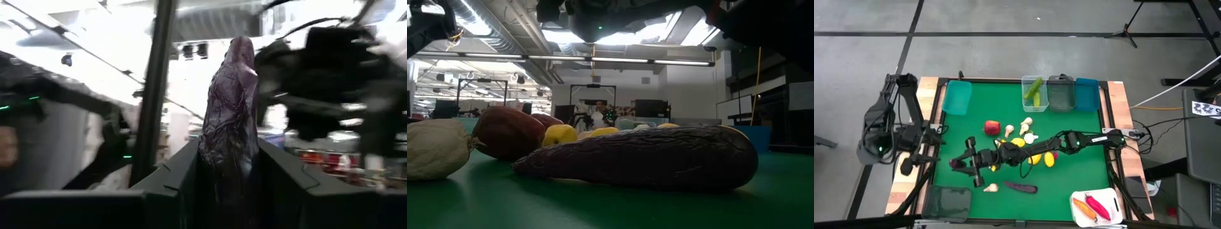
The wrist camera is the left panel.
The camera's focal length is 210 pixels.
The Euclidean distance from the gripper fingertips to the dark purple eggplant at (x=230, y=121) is 3cm.
